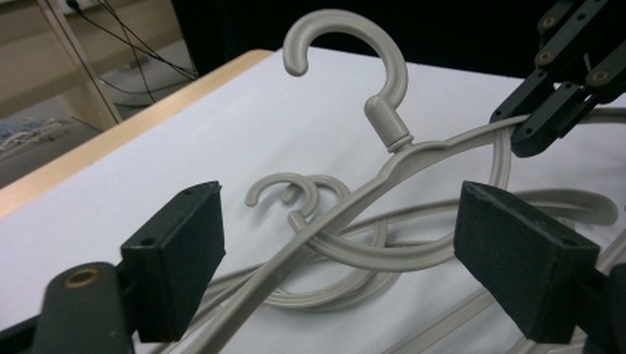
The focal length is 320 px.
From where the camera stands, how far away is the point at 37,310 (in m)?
0.240

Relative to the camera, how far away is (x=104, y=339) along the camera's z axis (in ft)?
0.156

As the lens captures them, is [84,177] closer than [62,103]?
Yes

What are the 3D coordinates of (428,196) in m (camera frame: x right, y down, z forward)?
(0.106, 0.018, 0.294)

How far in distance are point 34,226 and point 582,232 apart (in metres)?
0.482

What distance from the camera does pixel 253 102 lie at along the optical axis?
1.487 feet

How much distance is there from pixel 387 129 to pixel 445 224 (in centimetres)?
15.3

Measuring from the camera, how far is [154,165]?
1.192 ft

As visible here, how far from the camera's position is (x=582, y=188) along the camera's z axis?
0.284 metres

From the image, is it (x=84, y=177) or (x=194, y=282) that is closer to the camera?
(x=194, y=282)

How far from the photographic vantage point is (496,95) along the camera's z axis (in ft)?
1.341

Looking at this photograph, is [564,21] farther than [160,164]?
No

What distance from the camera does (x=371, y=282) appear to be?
9.12 inches

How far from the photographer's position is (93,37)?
4.352 ft

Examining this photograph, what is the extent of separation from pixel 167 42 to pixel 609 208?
178.3 cm

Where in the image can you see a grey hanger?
(412, 151)

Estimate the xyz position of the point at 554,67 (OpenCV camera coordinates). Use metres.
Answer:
(0.132, -0.060, 0.173)

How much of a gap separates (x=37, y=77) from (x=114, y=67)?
285mm
